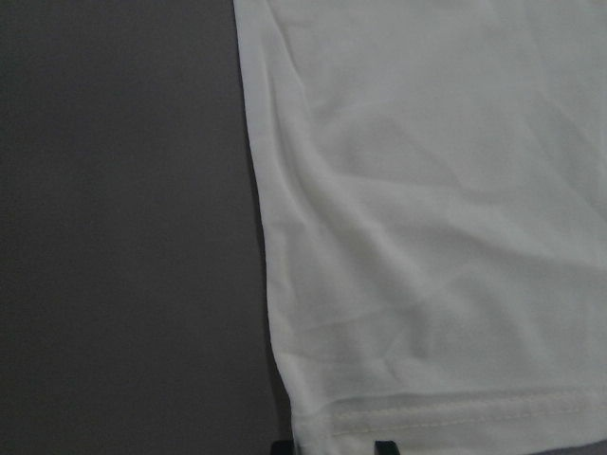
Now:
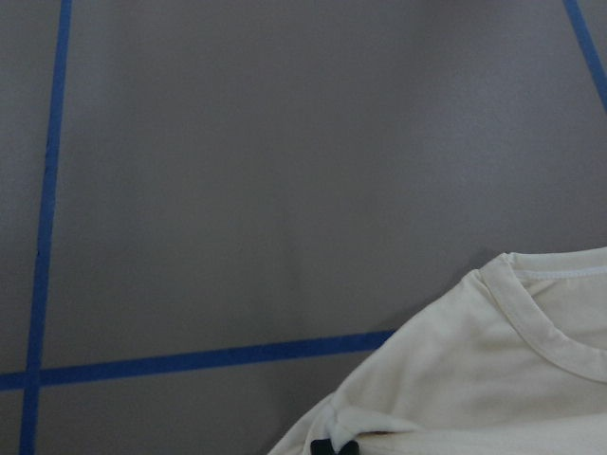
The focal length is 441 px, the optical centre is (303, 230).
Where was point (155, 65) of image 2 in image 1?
out of view
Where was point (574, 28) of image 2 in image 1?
out of view
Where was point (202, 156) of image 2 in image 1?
out of view
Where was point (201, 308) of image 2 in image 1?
out of view
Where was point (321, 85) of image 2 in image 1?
out of view
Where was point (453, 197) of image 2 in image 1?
out of view
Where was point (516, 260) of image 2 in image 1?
out of view
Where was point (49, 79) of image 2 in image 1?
out of view
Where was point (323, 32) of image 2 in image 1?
out of view
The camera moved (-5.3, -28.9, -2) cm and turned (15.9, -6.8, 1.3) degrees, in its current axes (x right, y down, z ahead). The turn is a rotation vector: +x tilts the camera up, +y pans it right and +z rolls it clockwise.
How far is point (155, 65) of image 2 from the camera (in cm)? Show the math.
Same point in image 1: out of view, so can't triangulate
Depth by eye ≈ 34.1 cm
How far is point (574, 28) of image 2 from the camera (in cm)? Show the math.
Same point in image 1: out of view, so can't triangulate
Depth by eye ≈ 32.4 cm
